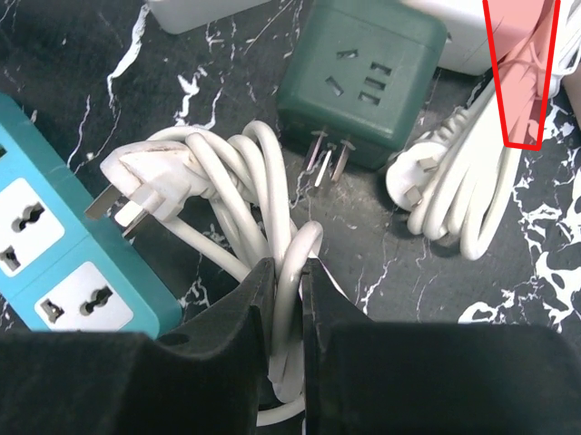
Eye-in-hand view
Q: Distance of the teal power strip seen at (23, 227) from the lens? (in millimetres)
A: 186
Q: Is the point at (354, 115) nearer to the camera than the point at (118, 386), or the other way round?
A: point at (118, 386)
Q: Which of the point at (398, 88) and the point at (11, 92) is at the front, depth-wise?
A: point at (398, 88)
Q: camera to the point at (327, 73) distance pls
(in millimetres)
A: 154
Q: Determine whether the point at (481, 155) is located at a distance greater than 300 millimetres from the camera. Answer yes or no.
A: no
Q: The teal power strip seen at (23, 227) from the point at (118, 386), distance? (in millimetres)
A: 185
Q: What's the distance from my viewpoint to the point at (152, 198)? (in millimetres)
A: 146
